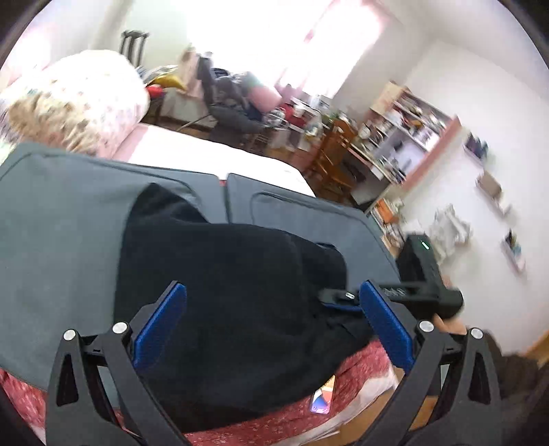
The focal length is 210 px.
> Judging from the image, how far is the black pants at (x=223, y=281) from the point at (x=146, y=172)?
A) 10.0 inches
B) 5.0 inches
A
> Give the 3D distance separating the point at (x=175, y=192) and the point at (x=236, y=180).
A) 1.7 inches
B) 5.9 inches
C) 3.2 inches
B
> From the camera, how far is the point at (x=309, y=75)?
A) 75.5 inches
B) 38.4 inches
A
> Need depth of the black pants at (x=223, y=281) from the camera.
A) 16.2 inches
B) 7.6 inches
B
